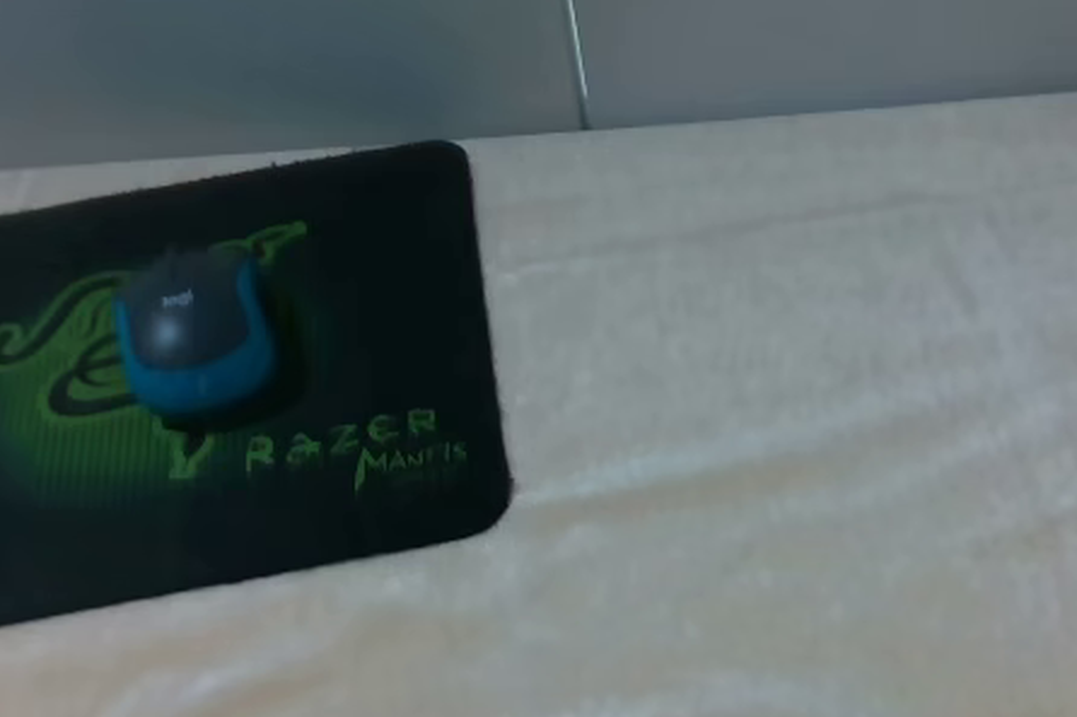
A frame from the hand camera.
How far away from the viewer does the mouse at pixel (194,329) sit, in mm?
540 mm

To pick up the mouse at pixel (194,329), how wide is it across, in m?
0.05 m

